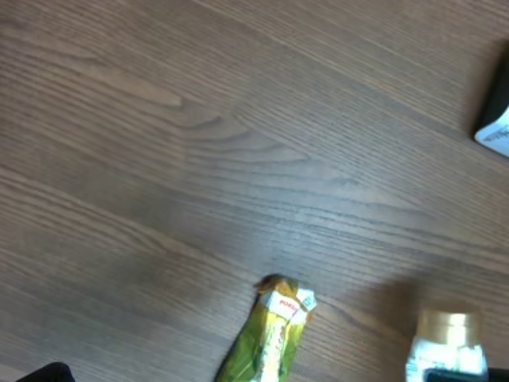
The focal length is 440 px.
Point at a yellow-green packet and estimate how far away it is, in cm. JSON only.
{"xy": [255, 371], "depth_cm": 37.8}
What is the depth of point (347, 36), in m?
0.430
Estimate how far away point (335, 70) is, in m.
0.429
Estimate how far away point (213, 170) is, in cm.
41.0
